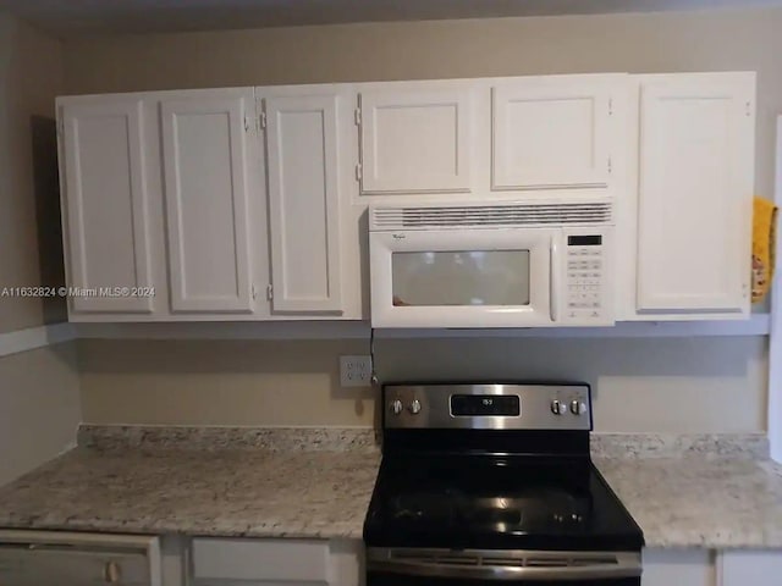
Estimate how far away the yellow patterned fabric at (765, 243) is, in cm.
171.6
